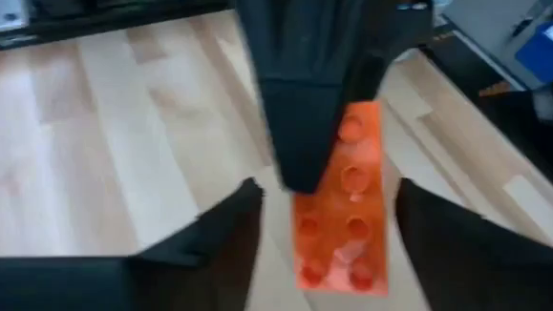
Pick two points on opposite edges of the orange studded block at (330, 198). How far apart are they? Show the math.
Physical size ≈ 2.8 cm
Endpoints: (293, 200), (383, 197)
Apparent size = √((383 − 293)² + (200 − 197)²) = 90 px
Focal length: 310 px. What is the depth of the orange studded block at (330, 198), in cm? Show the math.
Depth = focal length × physical size / apparent size = 310 × 2.8 / 90 = 9.6 cm
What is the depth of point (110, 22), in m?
0.308
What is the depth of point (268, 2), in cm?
8.4
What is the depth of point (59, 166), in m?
0.226
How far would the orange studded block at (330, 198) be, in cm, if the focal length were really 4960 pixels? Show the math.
Depth = focal length × physical size / apparent size = 4960 × 2.8 / 90 = 154.3 cm
